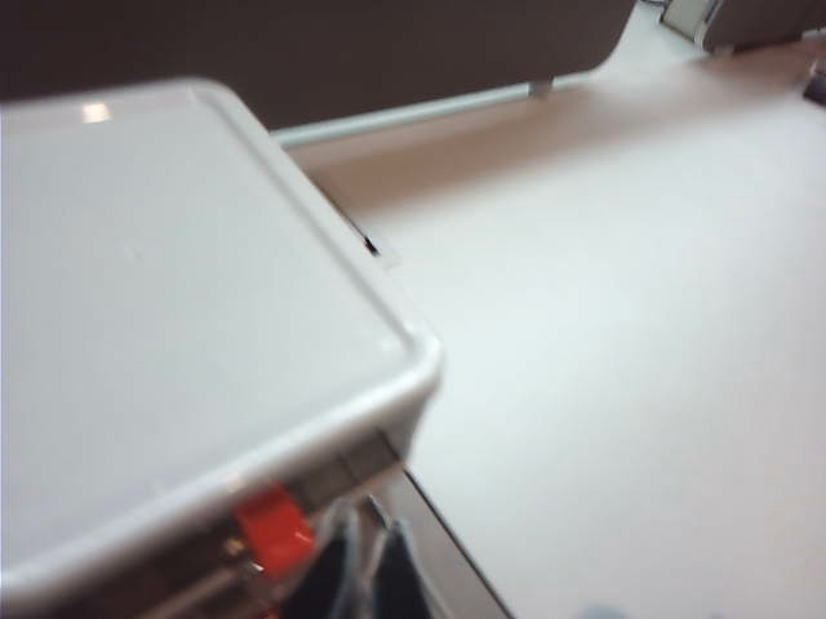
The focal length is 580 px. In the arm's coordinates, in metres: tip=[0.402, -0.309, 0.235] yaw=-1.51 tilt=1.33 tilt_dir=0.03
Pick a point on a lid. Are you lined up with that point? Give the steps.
Lid: pixel (204, 332)
Spot straight below the gripper: below the image
Error right in the image: about -0.049 m
Error up in the image: about 0.071 m
Image right, in the arm's axes = (cos(yaw), sin(yaw)) = (cos(-1.51), sin(-1.51)) = (0.061, -0.998)
Image up, in the arm's axes = (-sin(yaw), cos(yaw)) = (0.998, 0.061)
Move = error right * image right + error up * image up = -0.049 * (0.061, -0.998) + 0.071 * (0.998, 0.061) = (0.068, 0.053) m
New position = tip + move = (0.402, -0.309) + (0.068, 0.053) = (0.470, -0.256) m
Distance to move = sqrt(0.068^2 + 0.053^2) = 0.086 m
Lined up (within 0.02 m)? 0.086 >= 0.02, so no
